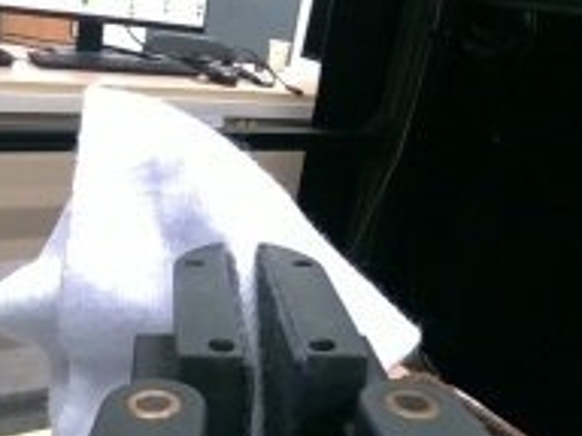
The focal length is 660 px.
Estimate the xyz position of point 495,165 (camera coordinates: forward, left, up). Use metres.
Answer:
(1.529, -0.430, 0.111)

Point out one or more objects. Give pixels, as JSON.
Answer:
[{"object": "white sock", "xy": [168, 204]}]

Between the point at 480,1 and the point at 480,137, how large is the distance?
28.4 cm

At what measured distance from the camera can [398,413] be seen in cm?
7.3

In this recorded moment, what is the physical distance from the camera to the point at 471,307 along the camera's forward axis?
1581 millimetres

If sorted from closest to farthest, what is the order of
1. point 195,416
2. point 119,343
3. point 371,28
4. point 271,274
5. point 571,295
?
point 195,416, point 271,274, point 119,343, point 571,295, point 371,28

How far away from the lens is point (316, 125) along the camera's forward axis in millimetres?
1611

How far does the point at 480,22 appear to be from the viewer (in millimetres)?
1521

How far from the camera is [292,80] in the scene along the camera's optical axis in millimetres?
1993

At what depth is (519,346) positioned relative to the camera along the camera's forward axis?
1.493 meters

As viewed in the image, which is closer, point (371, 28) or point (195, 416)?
point (195, 416)

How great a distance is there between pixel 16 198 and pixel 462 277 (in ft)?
3.403

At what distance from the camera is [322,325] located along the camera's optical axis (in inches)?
3.45

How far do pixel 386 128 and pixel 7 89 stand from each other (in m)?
0.842

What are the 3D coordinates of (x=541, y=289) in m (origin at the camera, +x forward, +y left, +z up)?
(1.450, -0.502, -0.150)

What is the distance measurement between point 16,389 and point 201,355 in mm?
1618

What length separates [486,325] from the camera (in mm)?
1550

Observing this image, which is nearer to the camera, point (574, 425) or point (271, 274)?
point (271, 274)
